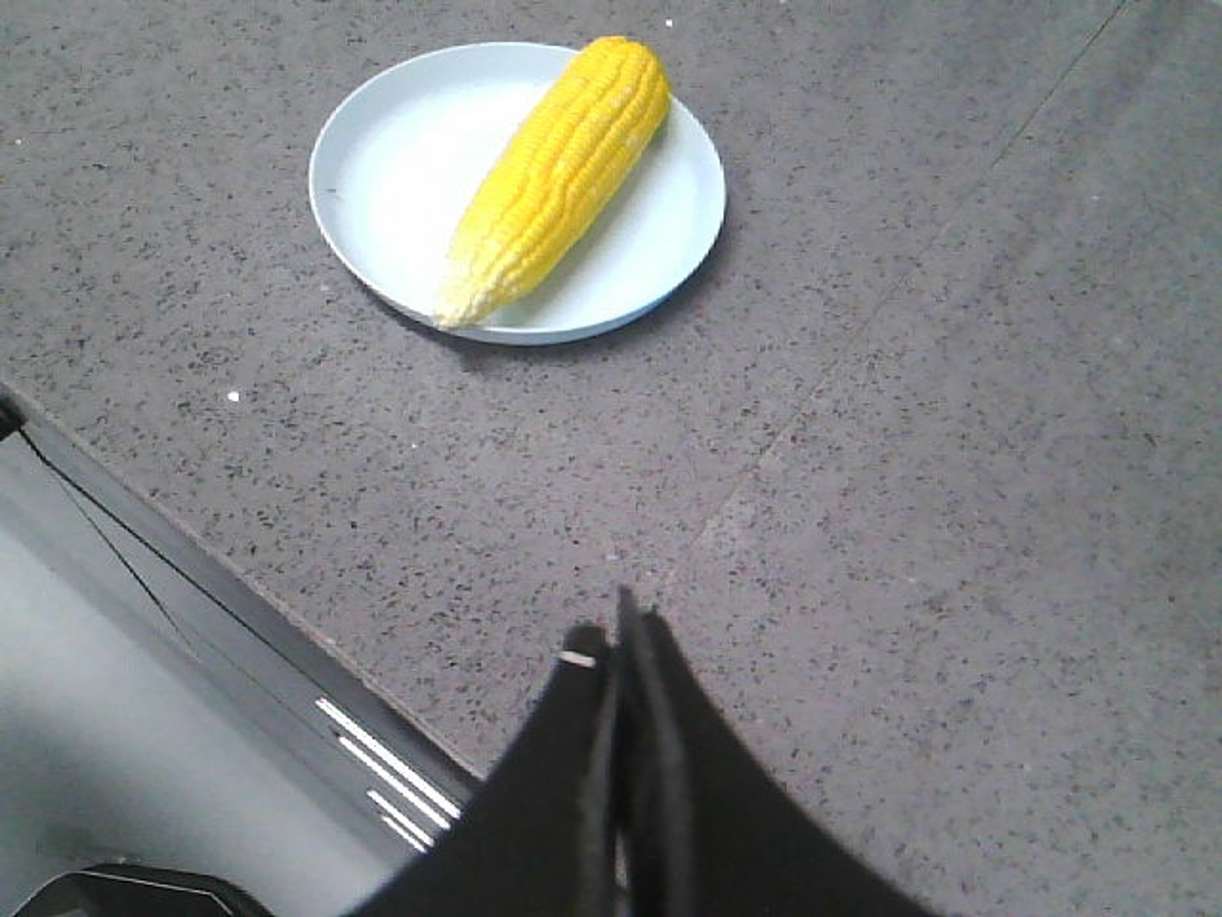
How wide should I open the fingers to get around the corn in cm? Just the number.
4.7
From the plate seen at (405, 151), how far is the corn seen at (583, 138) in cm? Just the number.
9.7
